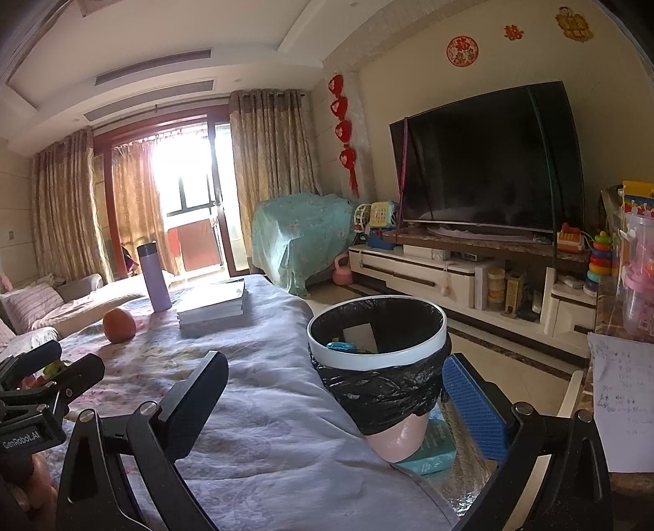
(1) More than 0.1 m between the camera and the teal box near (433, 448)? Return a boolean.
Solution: true
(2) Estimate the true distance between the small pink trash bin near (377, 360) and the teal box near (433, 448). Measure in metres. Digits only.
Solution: 0.233
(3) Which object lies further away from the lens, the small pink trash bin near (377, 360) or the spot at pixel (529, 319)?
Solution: spot at pixel (529, 319)
